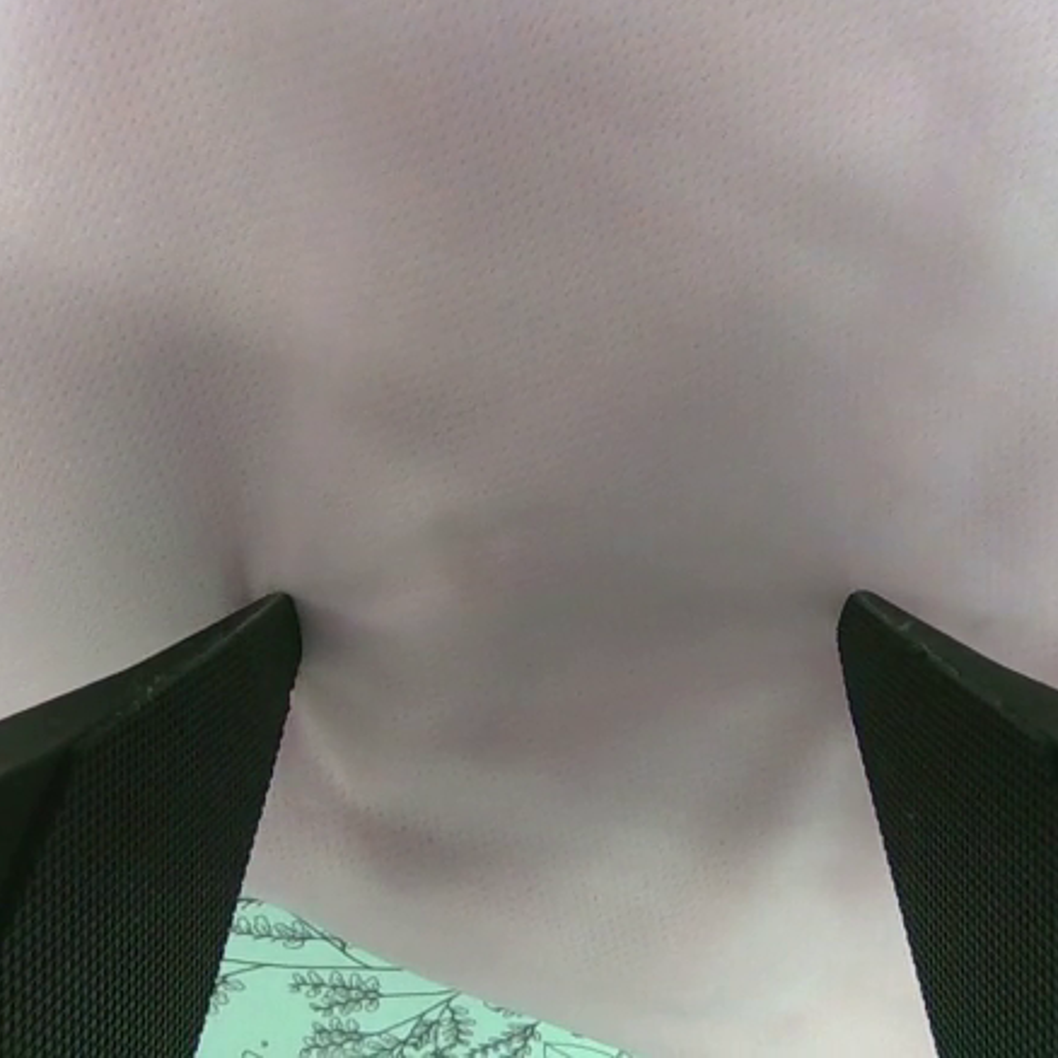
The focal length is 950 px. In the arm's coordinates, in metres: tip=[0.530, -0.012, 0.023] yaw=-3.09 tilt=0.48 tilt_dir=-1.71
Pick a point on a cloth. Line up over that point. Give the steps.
Cloth: at (566, 291)
Spot straight below the gripper: (564, 597)
Error right in the picture ≈ 0.001 m
Error up in the picture ≈ 0.049 m
Picture right, in the arm's axes = (cos(yaw), sin(yaw)) = (cos(-3.09), sin(-3.09)) = (-0.999, -0.052)
Picture up, in the arm's axes = (-sin(yaw), cos(yaw)) = (0.052, -0.999)
Move = error right × picture right + error up × picture up = 0.001 × (-0.999, -0.052) + 0.049 × (0.052, -0.999) = (0.002, -0.049) m
New position = tip + move = (0.530, -0.012) + (0.002, -0.049) = (0.532, -0.061) m
Distance to move = √(0.002² + (-0.049)²) = 0.049 m
Lined up to begin with (within 0.02 m)? 0.049 ≥ 0.02, so no
